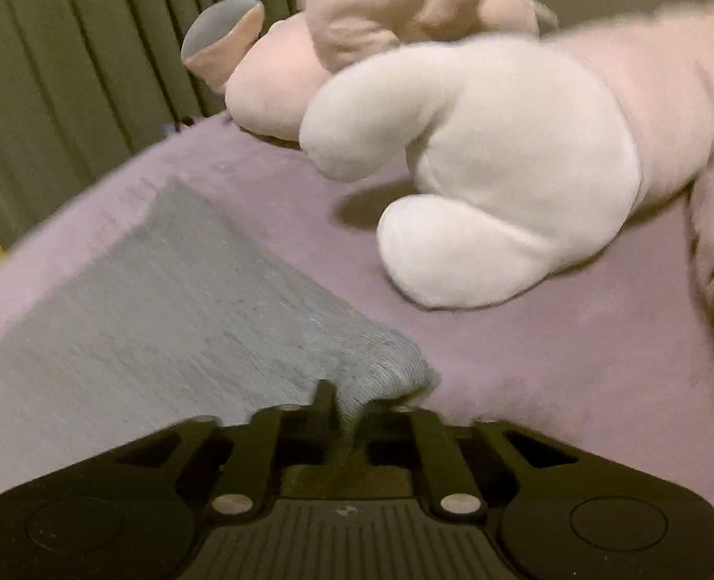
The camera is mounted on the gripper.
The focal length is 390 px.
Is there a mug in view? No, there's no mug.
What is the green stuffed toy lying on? The toy is white and pink, not green; it's on a pinkish-purple cover.
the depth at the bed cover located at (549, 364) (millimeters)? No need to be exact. The bed cover located at (549, 364) lies at roughly 187 mm from the camera.
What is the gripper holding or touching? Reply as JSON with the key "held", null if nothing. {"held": "grey cloth"}
